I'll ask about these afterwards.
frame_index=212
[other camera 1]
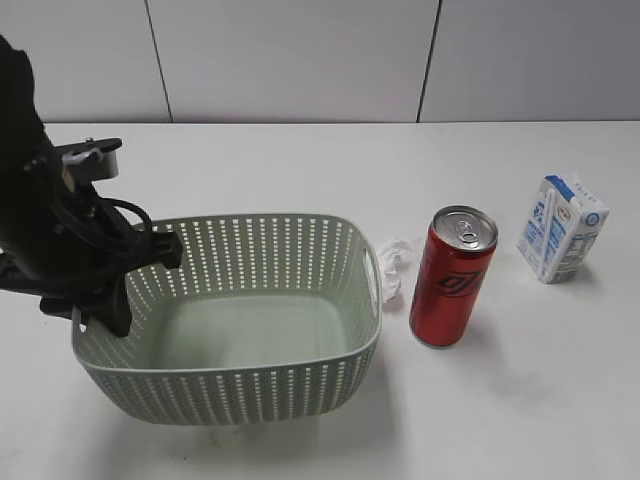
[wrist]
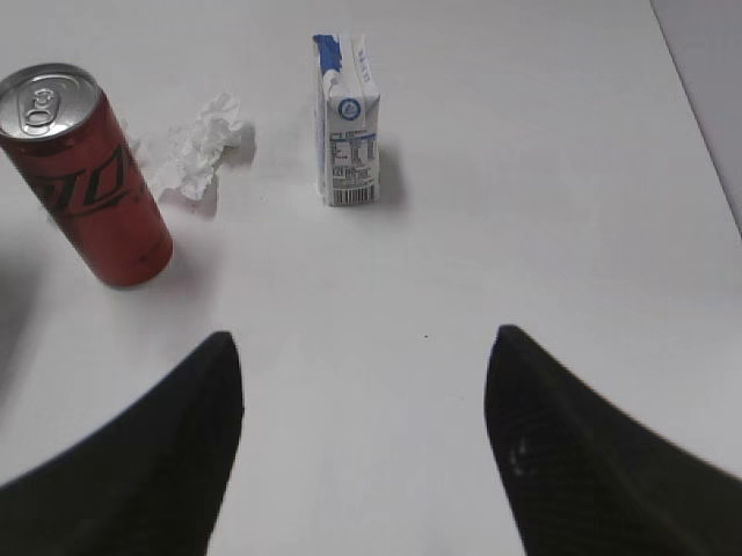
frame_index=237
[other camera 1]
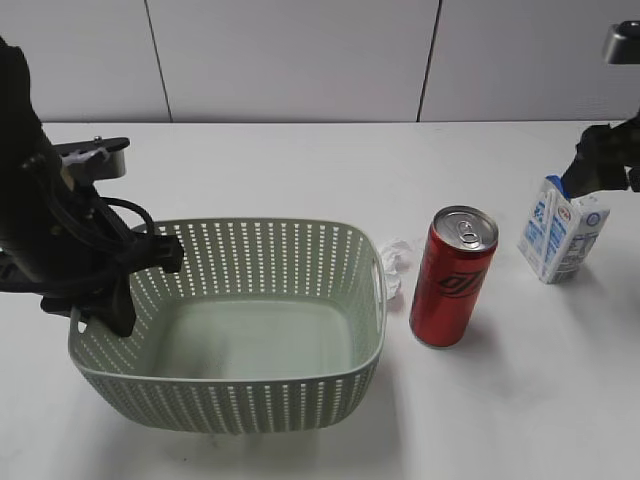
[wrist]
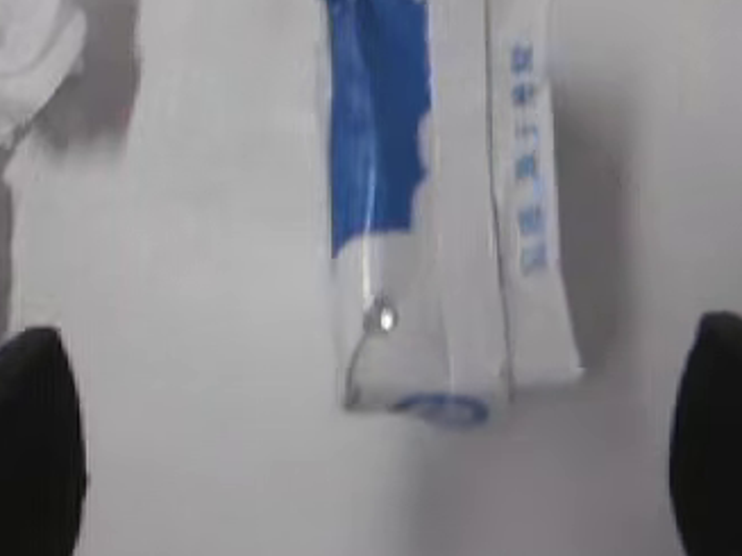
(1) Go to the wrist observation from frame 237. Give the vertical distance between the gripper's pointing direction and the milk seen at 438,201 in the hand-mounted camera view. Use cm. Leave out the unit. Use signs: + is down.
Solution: -0.8
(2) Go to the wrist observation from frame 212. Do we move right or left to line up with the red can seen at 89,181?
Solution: left
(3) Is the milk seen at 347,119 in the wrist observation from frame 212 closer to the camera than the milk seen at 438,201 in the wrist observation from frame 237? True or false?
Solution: False
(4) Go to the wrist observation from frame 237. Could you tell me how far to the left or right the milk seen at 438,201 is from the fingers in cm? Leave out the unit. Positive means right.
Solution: +0.8
